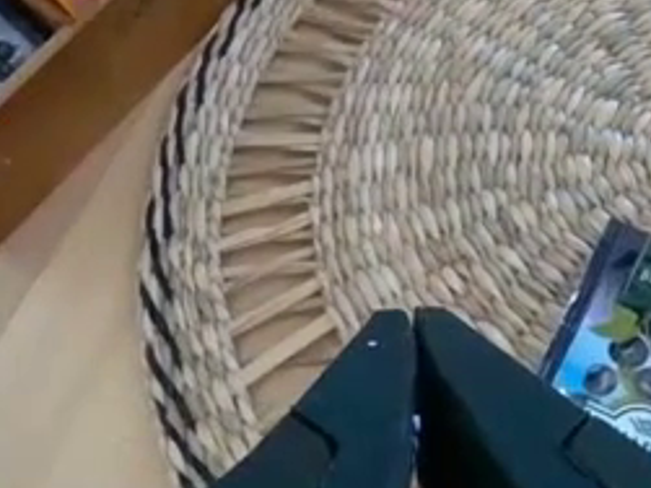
Of pixel column 468, row 434 and pixel column 232, row 1, the one sitting further away is pixel column 232, row 1.
The range from the camera to pixel column 405, row 211 is 28.9 cm.
Going straight from pixel column 6, row 465 to pixel column 232, row 1 covers 20.5 cm.
